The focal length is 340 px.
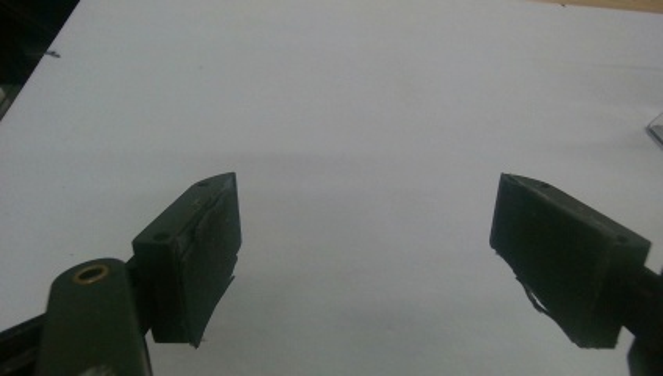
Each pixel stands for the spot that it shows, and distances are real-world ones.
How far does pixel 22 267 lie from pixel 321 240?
105mm

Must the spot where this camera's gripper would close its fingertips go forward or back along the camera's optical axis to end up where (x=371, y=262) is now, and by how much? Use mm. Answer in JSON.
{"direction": "forward", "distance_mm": 24}

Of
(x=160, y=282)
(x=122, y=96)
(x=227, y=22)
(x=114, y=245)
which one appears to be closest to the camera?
(x=160, y=282)

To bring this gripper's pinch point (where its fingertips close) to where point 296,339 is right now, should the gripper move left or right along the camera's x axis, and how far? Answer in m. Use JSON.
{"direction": "left", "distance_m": 0.022}

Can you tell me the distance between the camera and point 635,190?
7.29 inches

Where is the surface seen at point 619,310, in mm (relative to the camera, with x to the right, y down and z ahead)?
(57, 24, 66)

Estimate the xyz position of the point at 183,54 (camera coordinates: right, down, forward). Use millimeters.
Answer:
(-87, -79, 199)

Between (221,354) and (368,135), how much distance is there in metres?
0.122

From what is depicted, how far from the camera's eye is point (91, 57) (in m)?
0.187

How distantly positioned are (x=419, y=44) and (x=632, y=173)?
0.506 ft

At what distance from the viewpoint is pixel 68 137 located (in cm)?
15.2

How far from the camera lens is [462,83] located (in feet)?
0.734

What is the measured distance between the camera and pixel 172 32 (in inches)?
8.31

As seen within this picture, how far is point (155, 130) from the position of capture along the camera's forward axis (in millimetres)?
161

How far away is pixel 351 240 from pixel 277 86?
0.339 ft

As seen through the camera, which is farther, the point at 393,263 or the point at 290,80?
the point at 290,80

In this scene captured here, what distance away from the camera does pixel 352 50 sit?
0.228m

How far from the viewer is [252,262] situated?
0.422 ft

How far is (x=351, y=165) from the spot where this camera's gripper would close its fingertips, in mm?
56

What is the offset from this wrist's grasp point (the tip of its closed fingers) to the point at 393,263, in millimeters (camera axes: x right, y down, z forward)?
(15, 28, 25)

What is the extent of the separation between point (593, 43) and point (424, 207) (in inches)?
10.33

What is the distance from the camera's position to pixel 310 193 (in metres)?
0.152

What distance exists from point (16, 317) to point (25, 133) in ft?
0.301

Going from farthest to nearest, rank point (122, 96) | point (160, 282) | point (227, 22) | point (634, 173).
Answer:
point (227, 22) → point (634, 173) → point (122, 96) → point (160, 282)

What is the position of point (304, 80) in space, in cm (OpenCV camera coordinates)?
(-1.6, -6.4, 20.1)

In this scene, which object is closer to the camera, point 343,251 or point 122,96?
point 343,251

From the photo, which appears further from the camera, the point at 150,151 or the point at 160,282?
the point at 150,151
